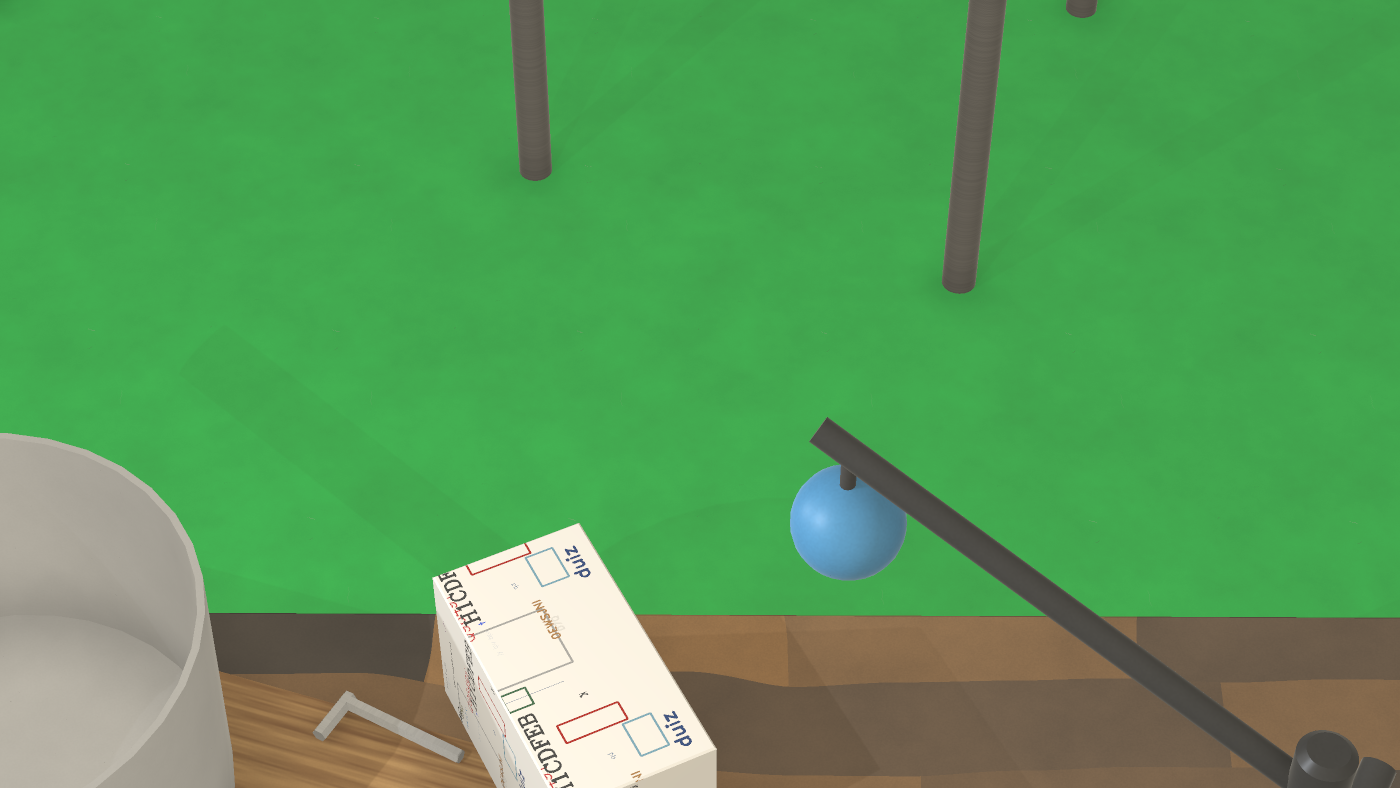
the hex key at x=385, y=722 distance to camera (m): 1.12
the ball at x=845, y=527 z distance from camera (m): 0.60
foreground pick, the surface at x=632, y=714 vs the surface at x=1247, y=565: surface at x=632, y=714
